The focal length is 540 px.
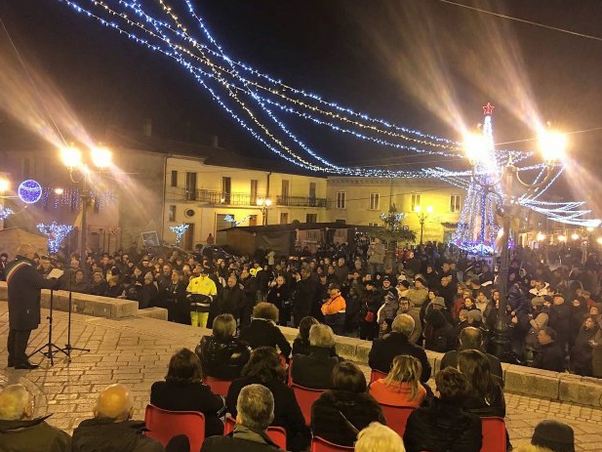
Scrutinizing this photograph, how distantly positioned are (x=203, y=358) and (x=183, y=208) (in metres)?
31.5

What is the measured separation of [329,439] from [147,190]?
31.7 m

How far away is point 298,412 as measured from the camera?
3947 mm

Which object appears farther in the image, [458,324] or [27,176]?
[27,176]

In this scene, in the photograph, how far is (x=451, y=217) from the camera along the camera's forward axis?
43.1 metres

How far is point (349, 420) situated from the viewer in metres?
3.69

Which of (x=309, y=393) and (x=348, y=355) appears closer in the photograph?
(x=309, y=393)

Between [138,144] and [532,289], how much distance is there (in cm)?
2685

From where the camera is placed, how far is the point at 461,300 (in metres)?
9.98

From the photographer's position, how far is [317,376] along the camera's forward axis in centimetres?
470

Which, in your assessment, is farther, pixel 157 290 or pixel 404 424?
pixel 157 290

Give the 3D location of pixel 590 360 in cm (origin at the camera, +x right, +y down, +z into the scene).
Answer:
(428, 199, 804)

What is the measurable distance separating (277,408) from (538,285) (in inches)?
401

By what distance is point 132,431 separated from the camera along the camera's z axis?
10.2ft

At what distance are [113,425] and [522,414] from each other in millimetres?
5099

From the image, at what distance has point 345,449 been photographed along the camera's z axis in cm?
345

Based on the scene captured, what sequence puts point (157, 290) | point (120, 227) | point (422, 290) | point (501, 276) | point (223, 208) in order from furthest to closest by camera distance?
point (223, 208) → point (120, 227) → point (157, 290) → point (422, 290) → point (501, 276)

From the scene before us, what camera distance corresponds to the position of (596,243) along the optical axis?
4259 centimetres

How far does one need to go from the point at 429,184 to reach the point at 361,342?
119ft

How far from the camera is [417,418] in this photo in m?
3.67

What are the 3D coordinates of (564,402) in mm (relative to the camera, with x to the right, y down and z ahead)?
(3319, 2226, 6852)

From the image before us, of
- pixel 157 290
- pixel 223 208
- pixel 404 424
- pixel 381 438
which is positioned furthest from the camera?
pixel 223 208

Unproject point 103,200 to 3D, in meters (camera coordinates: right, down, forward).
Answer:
(-11.59, -1.49, 31.67)
